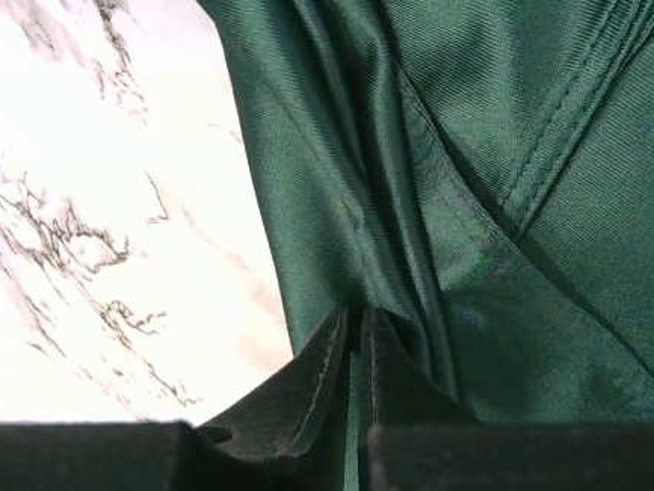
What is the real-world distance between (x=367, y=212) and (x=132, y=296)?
0.111 meters

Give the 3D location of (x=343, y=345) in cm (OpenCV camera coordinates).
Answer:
(0.4, 2.2, 13.2)

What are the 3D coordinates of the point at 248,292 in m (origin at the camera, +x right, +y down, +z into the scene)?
(-0.023, 0.014, 0.181)

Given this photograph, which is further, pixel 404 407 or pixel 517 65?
pixel 517 65

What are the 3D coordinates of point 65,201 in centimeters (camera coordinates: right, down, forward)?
(-9.2, -1.5, 21.7)

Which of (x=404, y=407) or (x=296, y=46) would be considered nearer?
(x=404, y=407)

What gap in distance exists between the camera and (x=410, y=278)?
0.457 ft

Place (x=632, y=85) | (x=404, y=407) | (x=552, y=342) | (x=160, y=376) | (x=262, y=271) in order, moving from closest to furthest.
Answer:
(x=404, y=407), (x=632, y=85), (x=552, y=342), (x=262, y=271), (x=160, y=376)

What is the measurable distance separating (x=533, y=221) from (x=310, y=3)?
68 millimetres

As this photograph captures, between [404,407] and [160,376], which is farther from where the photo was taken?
[160,376]

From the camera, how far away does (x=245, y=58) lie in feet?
0.478

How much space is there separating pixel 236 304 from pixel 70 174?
0.078m

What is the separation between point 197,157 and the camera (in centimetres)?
17.7

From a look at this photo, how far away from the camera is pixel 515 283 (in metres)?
0.127

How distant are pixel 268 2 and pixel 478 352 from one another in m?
0.093

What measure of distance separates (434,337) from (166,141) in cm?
9.9

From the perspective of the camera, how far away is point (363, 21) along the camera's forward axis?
0.127 metres

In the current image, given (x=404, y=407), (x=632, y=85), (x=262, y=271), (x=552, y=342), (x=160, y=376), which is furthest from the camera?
(x=160, y=376)

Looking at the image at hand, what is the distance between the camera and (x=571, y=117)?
112 millimetres

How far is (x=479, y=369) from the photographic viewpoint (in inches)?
5.48

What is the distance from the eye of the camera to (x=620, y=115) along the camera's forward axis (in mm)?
108

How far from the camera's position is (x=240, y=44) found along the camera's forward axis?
0.467ft

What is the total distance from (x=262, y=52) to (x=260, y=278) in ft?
0.220
